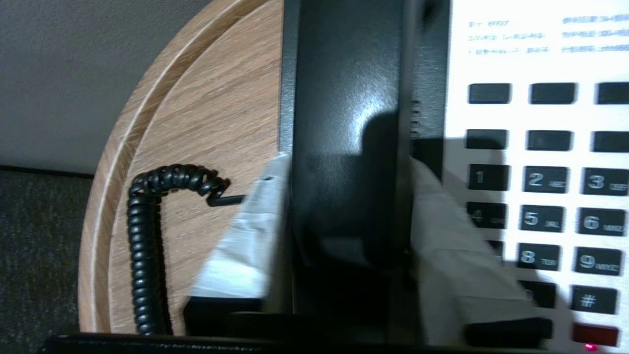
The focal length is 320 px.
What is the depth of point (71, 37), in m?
0.302
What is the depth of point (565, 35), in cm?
11.6
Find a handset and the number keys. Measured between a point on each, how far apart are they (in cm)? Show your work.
Handset: at (349, 108), depth ≈ 9.2 cm
Number keys: at (541, 219), depth ≈ 12.1 cm
Difference in the image plane ≈ 8.4 cm
Depth difference = 12.1 - 9.2 = 2.9 cm
Straight-line distance = √(difference in the image plane² + depth difference²) = √(8.4² + 2.9²) = 8.9 cm
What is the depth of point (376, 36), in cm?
8.9
